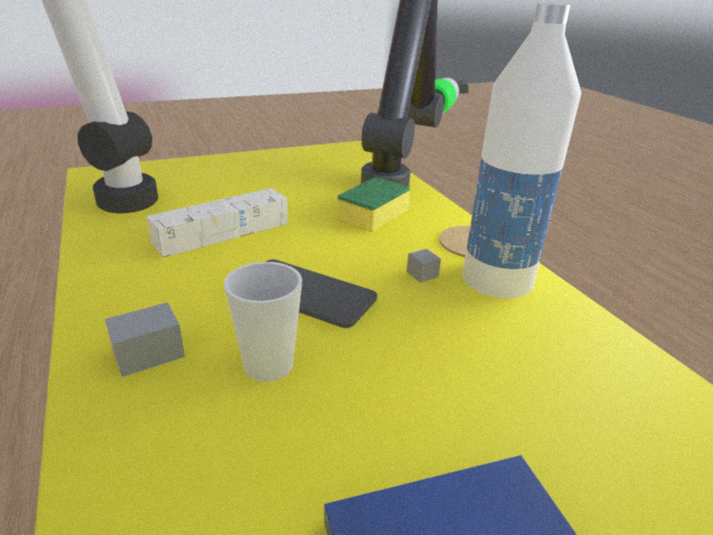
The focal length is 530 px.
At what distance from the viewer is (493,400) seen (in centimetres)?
48.0

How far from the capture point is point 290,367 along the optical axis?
1.639 ft

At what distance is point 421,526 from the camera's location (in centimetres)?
34.7

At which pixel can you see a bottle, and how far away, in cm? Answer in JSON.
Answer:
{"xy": [522, 159], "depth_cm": 54.2}

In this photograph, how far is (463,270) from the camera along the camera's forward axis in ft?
2.191

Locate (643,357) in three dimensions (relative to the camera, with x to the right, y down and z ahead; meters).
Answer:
(0.295, 0.092, 0.542)

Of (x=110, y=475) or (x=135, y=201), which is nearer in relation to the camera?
(x=110, y=475)

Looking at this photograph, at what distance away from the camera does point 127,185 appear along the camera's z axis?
784 mm

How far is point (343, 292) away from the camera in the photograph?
61.0cm

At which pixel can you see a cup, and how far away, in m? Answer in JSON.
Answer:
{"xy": [265, 319], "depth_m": 0.445}

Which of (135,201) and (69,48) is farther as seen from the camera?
(135,201)

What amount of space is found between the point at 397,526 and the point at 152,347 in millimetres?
278

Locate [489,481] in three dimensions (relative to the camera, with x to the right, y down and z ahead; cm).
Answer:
(9.6, 15.4, 37.9)

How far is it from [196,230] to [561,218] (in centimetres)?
241.6

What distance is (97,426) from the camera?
1.433 feet

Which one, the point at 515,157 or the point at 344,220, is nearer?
the point at 515,157

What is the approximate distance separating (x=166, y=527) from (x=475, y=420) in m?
0.257

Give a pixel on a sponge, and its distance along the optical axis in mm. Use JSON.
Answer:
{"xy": [372, 203], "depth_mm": 752}

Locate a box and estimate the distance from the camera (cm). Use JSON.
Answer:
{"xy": [217, 221], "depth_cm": 70.3}

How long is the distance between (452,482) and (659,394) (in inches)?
9.77

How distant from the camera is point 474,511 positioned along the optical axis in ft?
1.176
